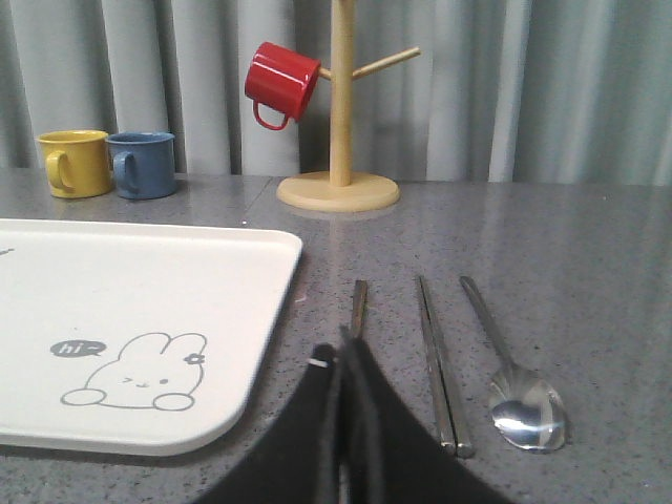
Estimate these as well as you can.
<question>What forward distance along the gripper's pointing direction separates the fingertips from the tray near (137, 326)?</question>
<answer>The forward offset of the tray near (137, 326) from the gripper's fingertips along the approach axis is 19.3 cm.</answer>
<question>Ignoring left-right and up-down, how far ahead of the fingers along the tool axis is the spoon near (528, 414)?</question>
<answer>The gripper's remaining advance to be level with the spoon near (528, 414) is 11.3 cm.</answer>
<question>how to center the jaws on the spoon near (528, 414)? left or right, up or down, how much</question>
<answer>The alignment correction needed for the spoon near (528, 414) in the gripper's frame is 9.2 cm to the right and 9.9 cm down.</answer>
